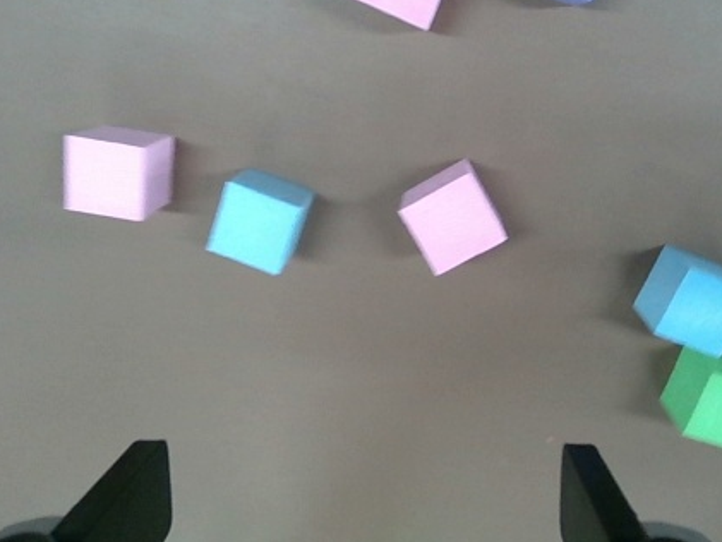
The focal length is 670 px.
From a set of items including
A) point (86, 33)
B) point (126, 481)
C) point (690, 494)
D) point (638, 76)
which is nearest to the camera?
point (126, 481)

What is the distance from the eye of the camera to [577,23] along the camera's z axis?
0.502 m

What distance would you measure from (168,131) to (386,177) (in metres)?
0.189

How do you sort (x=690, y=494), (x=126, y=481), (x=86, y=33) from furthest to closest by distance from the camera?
(x=690, y=494), (x=86, y=33), (x=126, y=481)

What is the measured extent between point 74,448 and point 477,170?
48.1 cm

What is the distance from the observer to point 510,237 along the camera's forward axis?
0.566 m

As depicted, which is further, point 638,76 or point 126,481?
point 638,76

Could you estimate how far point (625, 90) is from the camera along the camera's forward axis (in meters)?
0.515

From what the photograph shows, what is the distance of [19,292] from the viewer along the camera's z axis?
637 mm

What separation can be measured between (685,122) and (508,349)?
0.806ft

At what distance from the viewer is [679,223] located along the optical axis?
545 mm

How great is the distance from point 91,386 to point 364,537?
12.07 inches

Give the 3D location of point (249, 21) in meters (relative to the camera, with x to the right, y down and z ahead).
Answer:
(-0.090, -0.202, 0.532)

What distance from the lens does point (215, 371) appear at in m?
0.641

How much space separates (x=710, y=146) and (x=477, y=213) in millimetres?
208

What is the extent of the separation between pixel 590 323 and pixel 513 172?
0.155m

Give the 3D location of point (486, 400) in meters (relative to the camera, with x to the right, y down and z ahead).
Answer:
(0.117, 0.120, 0.620)

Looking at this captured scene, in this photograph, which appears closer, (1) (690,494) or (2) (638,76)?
(2) (638,76)

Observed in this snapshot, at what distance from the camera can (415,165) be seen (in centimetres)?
55.5

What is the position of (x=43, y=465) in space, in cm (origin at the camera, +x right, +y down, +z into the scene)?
(-31.7, 19.4, 69.9)

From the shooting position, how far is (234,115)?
1.834 feet

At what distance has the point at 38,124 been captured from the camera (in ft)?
1.904

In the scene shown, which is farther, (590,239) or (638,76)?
(590,239)
